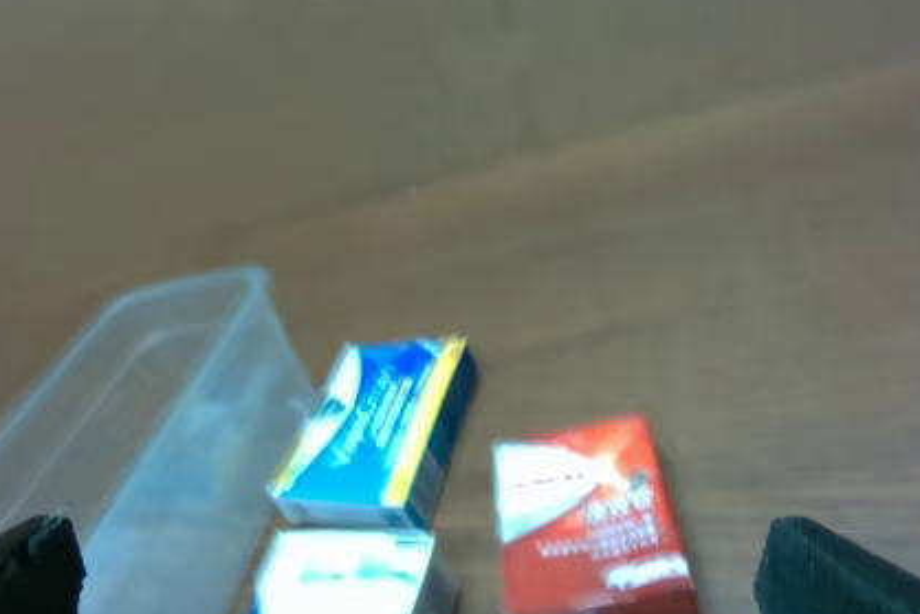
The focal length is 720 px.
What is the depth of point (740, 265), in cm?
41.1
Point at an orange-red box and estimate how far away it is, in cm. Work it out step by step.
Pixel: (599, 584)
Opposite edges: (502, 552), (673, 521)
Size in pixels = √((673 - 502)² + (552 - 521)²) = 174 px
Actual size ≈ 6.7 cm
Distance = focal length × actual size / size in pixels = 720 × 6.7 / 174 = 27.7 cm
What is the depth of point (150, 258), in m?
0.76
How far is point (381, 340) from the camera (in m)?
0.49
